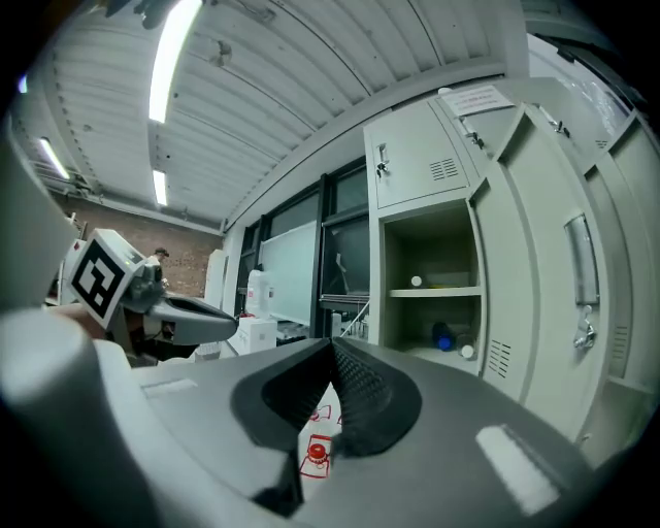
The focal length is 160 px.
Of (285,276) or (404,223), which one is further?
(285,276)

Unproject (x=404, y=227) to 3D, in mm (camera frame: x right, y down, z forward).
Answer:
(236, -112, 478)

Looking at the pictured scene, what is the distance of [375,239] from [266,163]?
7.524 feet

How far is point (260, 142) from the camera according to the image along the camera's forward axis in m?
1.56

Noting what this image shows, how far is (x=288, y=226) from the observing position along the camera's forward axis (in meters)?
2.41

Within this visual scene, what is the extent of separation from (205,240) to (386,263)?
4.66 meters

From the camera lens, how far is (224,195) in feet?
8.47

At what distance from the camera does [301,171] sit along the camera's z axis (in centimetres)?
181.4

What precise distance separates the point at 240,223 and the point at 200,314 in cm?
385.2

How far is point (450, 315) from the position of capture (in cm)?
56.4

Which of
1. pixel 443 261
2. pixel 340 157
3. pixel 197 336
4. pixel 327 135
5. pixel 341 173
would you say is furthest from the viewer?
pixel 341 173

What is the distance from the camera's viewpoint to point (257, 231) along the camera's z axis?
3.15 meters

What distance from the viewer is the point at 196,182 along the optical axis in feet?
6.77

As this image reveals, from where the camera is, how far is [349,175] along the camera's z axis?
68.19 inches

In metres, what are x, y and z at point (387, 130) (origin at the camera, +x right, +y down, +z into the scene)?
(0.205, -0.497, 0.468)

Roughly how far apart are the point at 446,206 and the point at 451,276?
402 mm

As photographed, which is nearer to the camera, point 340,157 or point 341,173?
point 340,157
